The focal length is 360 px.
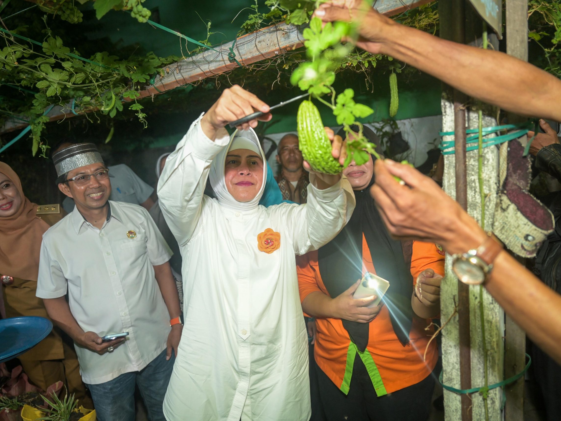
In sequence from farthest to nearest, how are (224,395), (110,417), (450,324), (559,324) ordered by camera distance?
(110,417)
(224,395)
(450,324)
(559,324)

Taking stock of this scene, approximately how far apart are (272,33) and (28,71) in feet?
7.12

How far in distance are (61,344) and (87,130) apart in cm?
382

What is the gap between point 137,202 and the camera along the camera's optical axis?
467cm

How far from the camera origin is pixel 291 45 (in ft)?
8.04

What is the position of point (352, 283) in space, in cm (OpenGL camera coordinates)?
(47, -48, -242)

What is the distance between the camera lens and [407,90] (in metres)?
4.94

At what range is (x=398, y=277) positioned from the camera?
92.9 inches

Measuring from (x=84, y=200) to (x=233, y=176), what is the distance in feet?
4.85

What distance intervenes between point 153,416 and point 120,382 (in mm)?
442

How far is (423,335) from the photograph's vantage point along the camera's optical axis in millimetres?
2405

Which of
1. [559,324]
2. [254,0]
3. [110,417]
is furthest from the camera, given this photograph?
[254,0]

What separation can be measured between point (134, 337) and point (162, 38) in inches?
179

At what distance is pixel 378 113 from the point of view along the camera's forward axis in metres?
5.15

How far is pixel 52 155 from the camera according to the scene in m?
3.23

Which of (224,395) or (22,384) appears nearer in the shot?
(224,395)

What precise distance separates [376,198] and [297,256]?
5.53ft

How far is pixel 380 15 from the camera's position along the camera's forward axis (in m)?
1.25

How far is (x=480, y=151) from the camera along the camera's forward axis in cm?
134

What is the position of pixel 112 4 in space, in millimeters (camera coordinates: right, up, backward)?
(-687, 842, -1465)

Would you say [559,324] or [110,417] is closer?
[559,324]

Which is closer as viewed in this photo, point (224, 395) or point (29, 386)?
point (224, 395)

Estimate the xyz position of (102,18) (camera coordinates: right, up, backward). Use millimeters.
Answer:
(-2970, 3213, -5993)
